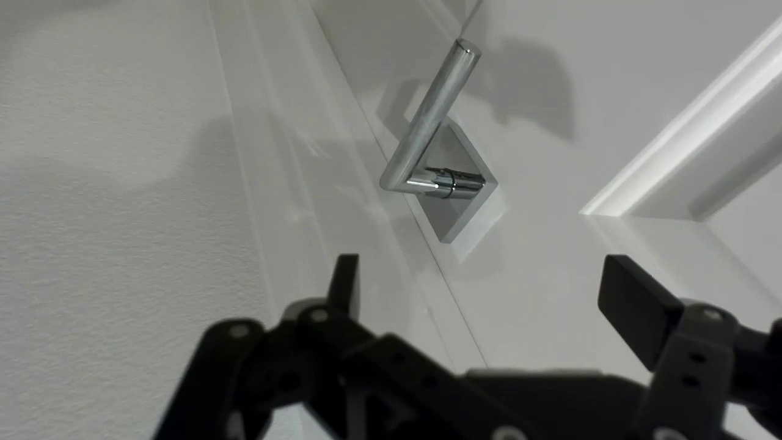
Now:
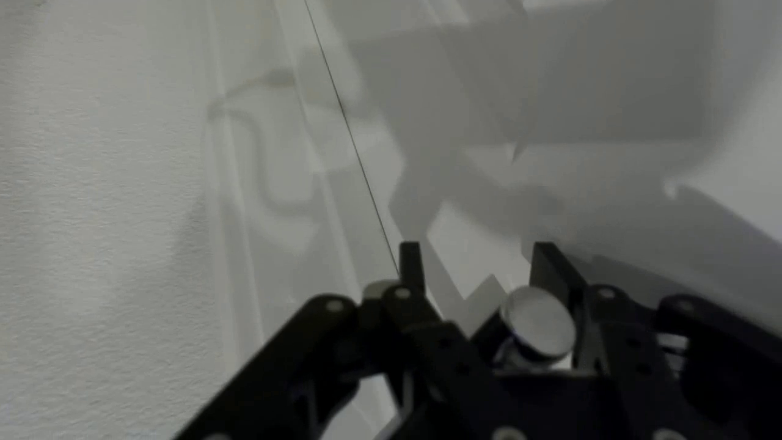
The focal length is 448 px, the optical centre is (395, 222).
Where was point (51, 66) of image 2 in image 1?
[96, 27]
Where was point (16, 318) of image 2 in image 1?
[88, 180]
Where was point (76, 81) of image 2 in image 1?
[117, 40]
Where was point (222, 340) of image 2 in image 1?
[241, 214]
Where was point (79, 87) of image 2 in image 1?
[120, 44]
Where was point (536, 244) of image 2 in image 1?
on the gripper
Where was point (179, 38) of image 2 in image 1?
[194, 23]
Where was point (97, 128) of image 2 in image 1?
[136, 72]
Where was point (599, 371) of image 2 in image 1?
on the gripper
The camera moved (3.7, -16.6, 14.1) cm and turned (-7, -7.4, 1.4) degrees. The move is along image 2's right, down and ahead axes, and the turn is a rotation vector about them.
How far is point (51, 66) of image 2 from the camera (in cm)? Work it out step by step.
Same point in image 1: (96, 27)
Lens distortion: small
Without the rotation = (96, 27) rotated by (7, 7.4, -1.4) degrees = (154, -17)
Disparity in x = 154 − 51 = 103 px
Pixels from centre = 154 − 395 = -241 px
Depth = (focal length × move right − pixels from centre × move ahead) / disparity = (448 × 3.7 − (-241) × 14.1) / 103 = (1657.6 − (-3398.1)) / 103 = 5055.7 / 103 = 49.1 cm
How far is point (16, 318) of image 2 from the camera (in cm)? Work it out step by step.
Same point in image 1: (88, 180)
Lens distortion: small
Without the rotation = (88, 180) rotated by (7, 7.4, -1.4) degrees = (161, 136)
Disparity in y = 136 − 318 = -182 px
Pixels from centre = 136 − 222 = -86 px
Depth = (focal length × move down − pixels from centre × move ahead) / disparity = (448 × (-16.6) − (-86) × 14.1) / (-182) = (-7436.8 − (-1212.6)) / (-182) = -6224.2 / (-182) = 34.2 cm
